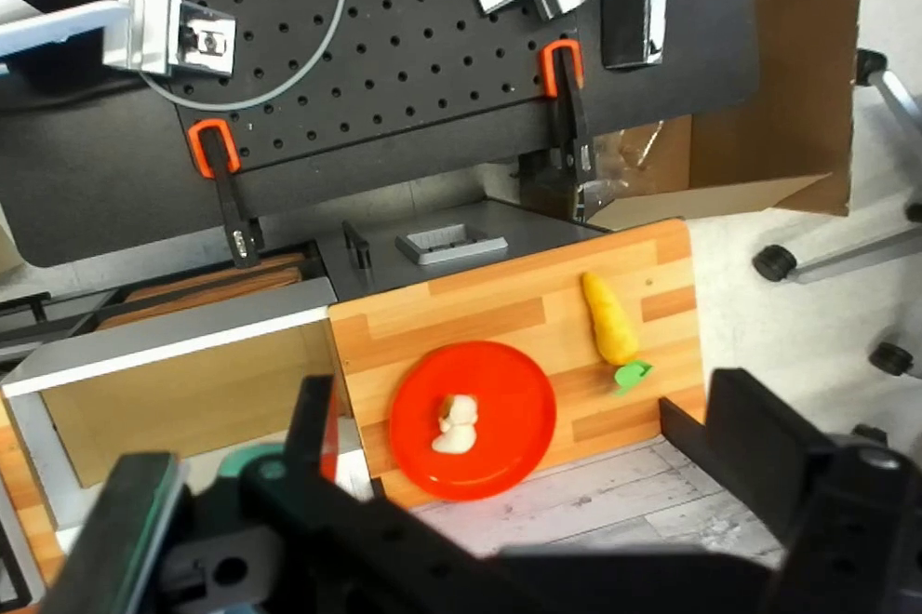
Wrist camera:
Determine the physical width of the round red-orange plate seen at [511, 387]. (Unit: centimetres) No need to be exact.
approx. 18 centimetres
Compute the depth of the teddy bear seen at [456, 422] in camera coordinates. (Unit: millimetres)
approx. 724 millimetres
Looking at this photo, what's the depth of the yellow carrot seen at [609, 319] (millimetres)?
approx. 704 millimetres
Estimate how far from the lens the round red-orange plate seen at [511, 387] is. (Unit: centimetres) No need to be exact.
approx. 74 centimetres
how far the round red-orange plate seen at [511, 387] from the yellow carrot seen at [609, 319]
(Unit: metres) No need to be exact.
approx. 0.13 metres
